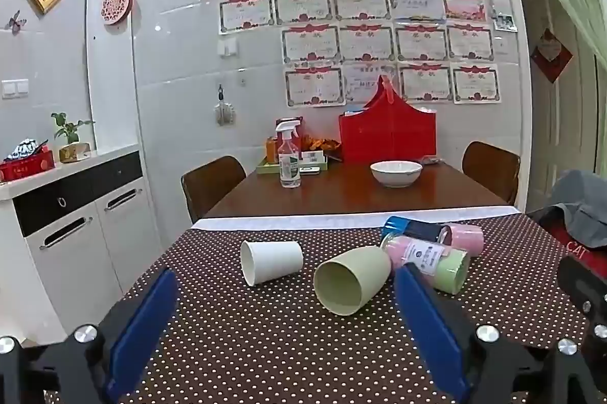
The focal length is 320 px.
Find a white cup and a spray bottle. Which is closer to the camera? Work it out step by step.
White cup: at (272, 261), depth ≈ 47.8 cm
Spray bottle: at (288, 157), depth ≈ 101.4 cm
Compare the depths: 47.8 < 101.4
Closer to the camera: white cup
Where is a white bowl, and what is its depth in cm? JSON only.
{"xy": [396, 172], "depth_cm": 88.7}
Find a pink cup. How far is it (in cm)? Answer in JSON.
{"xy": [466, 238], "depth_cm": 45.5}
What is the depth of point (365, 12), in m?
1.29
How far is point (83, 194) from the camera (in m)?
1.16
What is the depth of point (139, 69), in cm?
152.2
